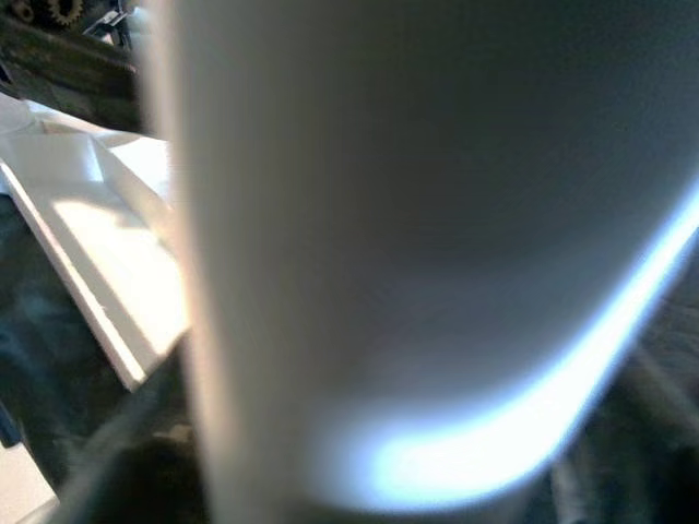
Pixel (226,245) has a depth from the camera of 6.3 centimeters.
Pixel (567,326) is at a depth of 6.3 centimeters.
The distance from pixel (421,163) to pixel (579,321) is 3.6 centimeters.
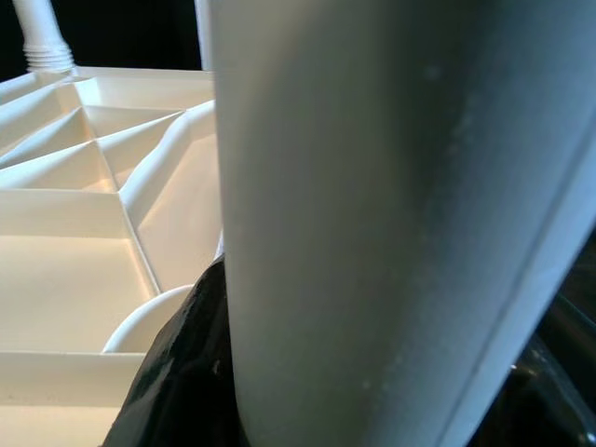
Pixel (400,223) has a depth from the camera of 4.6 centimeters.
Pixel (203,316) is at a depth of 6.4 centimeters.
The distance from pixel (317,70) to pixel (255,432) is 5.6 centimeters.
